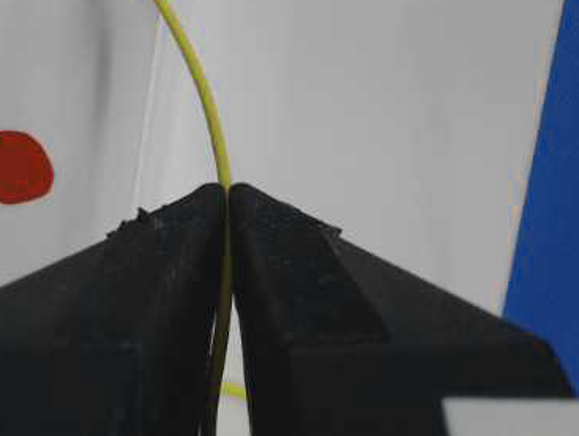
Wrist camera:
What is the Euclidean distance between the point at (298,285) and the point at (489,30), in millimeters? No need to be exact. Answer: 141 millimetres
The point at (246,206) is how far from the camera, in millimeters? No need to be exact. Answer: 145 millimetres
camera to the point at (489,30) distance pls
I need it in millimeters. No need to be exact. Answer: 226 millimetres
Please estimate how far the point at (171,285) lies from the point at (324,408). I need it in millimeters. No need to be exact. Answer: 33 millimetres
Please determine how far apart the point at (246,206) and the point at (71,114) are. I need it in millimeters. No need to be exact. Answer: 71 millimetres
